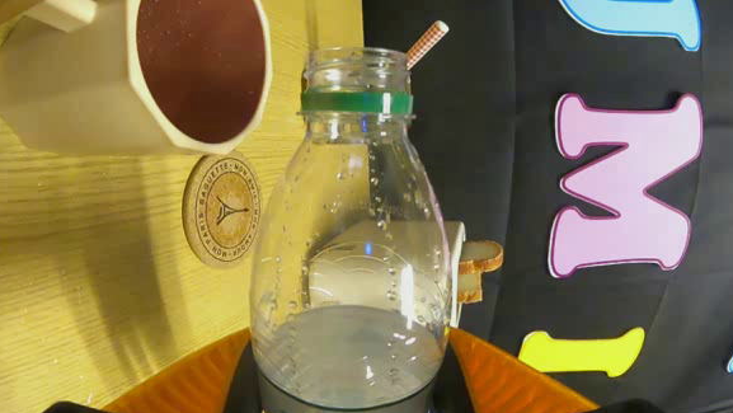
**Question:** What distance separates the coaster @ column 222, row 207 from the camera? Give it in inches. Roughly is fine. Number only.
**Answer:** 11

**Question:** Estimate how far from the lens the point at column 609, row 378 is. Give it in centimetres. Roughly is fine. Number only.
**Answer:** 71

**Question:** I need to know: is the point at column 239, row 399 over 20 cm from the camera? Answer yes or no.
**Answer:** no

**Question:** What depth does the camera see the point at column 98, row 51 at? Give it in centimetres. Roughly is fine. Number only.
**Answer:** 9

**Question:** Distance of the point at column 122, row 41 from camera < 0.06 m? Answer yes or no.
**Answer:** no

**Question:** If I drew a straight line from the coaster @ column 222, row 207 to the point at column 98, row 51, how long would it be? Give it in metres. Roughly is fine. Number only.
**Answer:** 0.20

